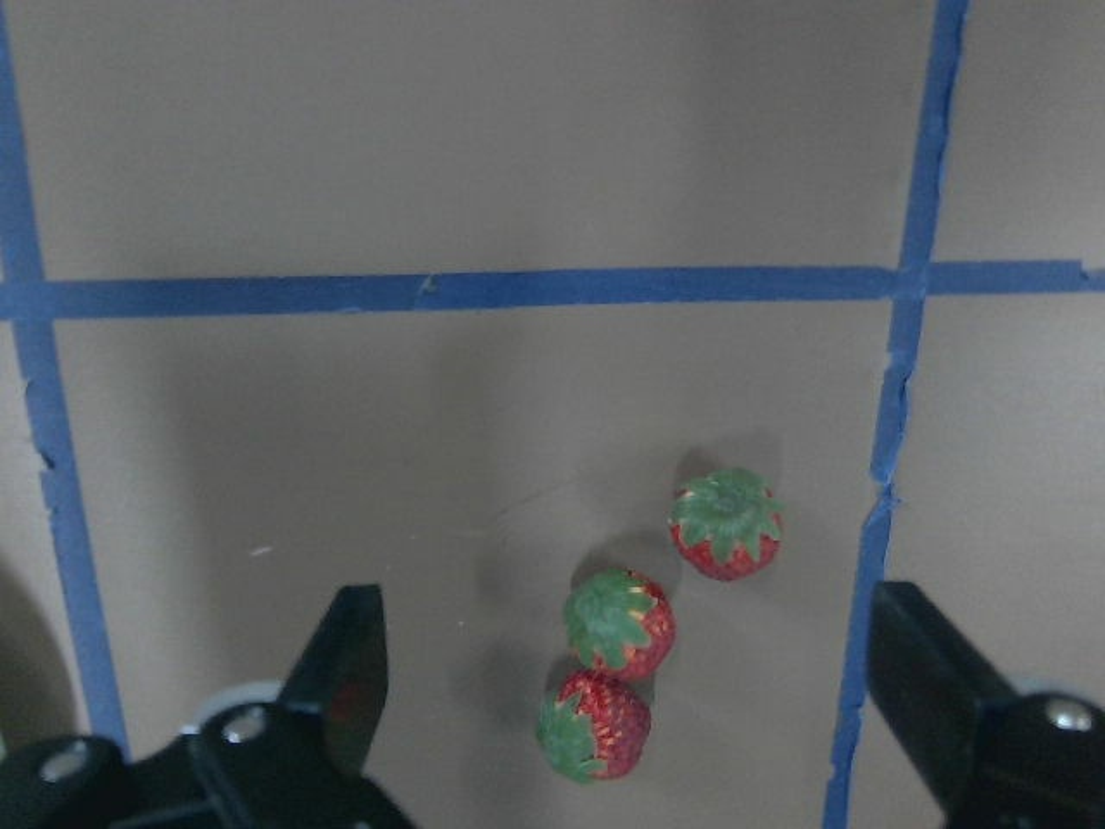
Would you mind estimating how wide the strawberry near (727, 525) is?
approximately 2.9 centimetres
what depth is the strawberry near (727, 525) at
approximately 21.9 centimetres
